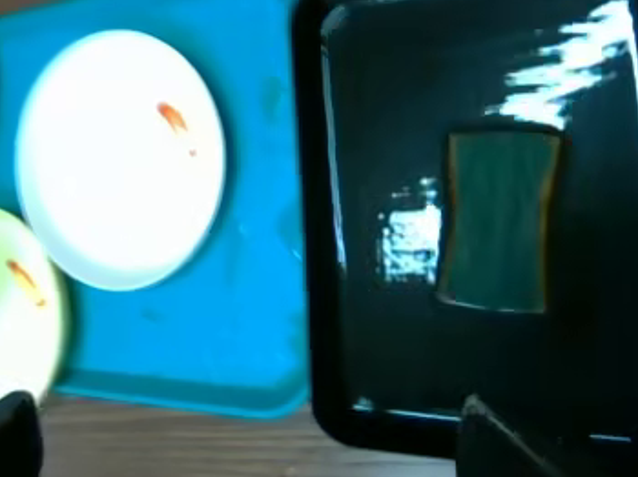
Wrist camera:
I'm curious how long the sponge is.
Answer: Roughly 3.9 inches.
